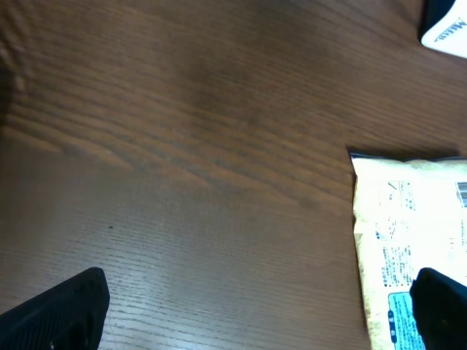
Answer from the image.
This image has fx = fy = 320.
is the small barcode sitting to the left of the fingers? no
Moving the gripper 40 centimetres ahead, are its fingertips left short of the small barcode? no
